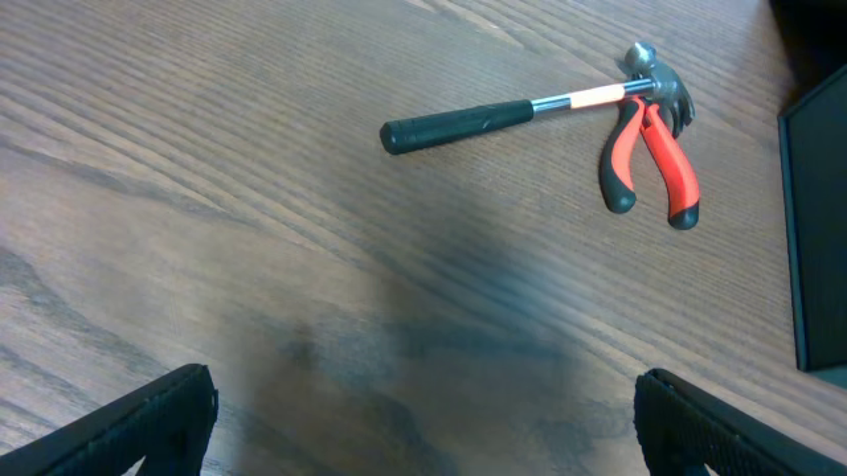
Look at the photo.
What planar move lines the claw up with the red-handled pliers at (639, 118), no forward motion? Answer in a sentence.
=> Before approaching the red-handled pliers at (639, 118), the arm must first move 12.2 cm to the right and 2.7 cm up.
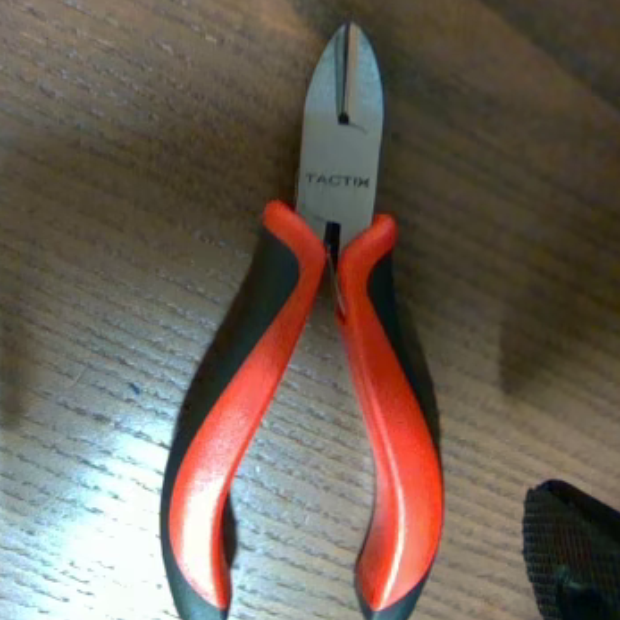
What planar move lines the claw up with the red-handled pliers at (329, 224), no forward motion? Answer in a sentence.
=> Before approaching the red-handled pliers at (329, 224), the arm must first move 1.3 cm to the right and 4.2 cm up.
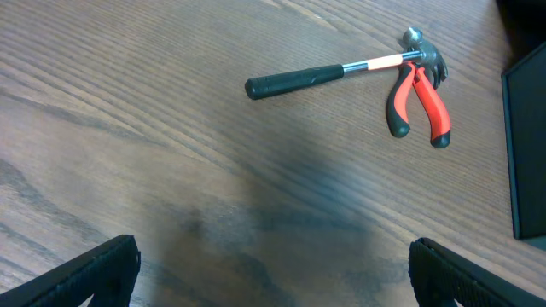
What planar move lines the claw up with the red-handled pliers at (412, 76), no forward motion? Answer in a sentence.
=> Before approaching the red-handled pliers at (412, 76), the arm must first move 12.2 cm to the right and 2.7 cm up.
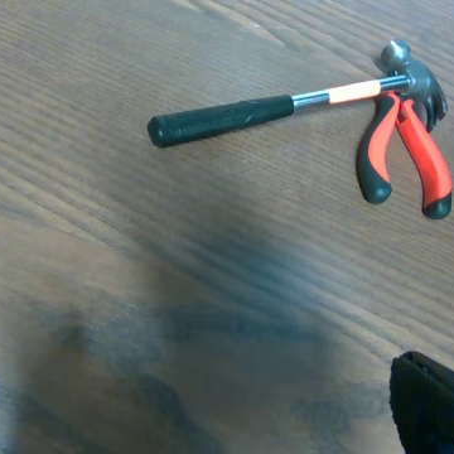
What planar move lines the claw up with the red-handled pliers at (395, 109), no forward motion? Answer in a sentence.
=> Before approaching the red-handled pliers at (395, 109), the arm must first move 12.2 cm to the right and 2.9 cm up.
